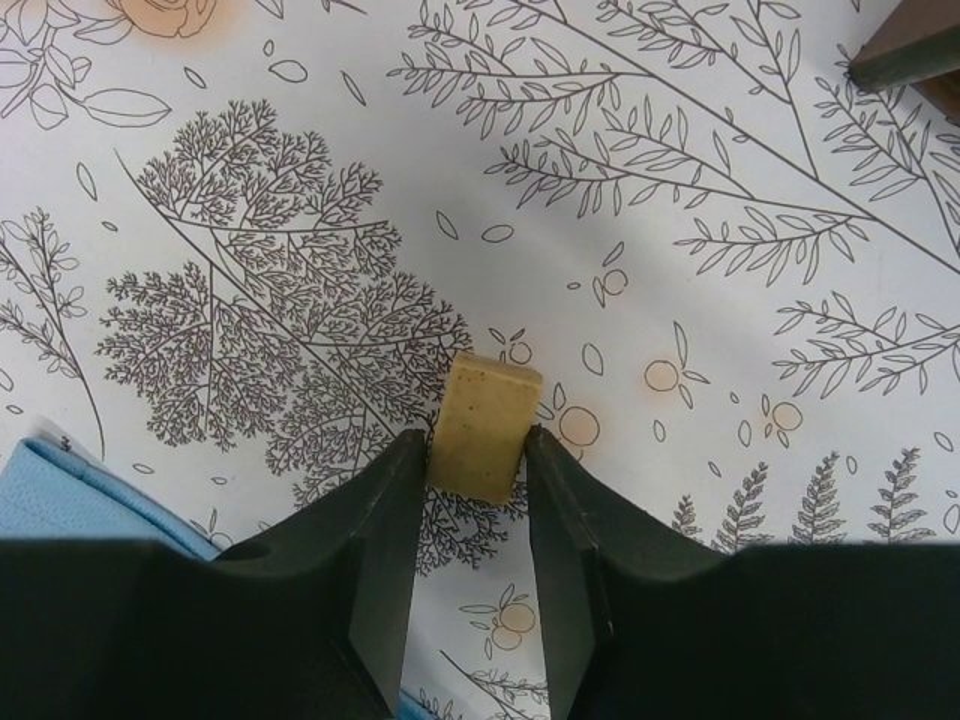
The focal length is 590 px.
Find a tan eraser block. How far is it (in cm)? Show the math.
Location: (491, 398)
Opposite edges: (464, 496), (500, 364)
Size in pixels = √((500 - 464)² + (496 - 364)²) = 137 px
Real size ≈ 3.4 cm
Distance = focal length · real size / size in pixels = 590 · 3.4 / 137 = 14.6 cm
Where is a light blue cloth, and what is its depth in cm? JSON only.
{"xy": [54, 495], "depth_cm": 15.3}
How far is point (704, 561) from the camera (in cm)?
6.9
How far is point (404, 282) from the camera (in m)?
0.14
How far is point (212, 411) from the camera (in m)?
0.15
